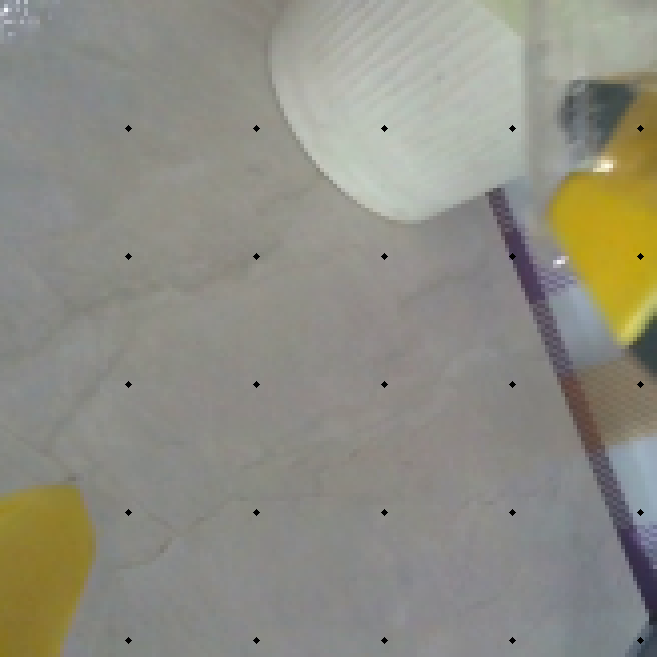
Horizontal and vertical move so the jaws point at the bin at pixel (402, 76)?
3 millimeters left; 3 millimeters up.
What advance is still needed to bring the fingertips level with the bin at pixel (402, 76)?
373 millimeters.
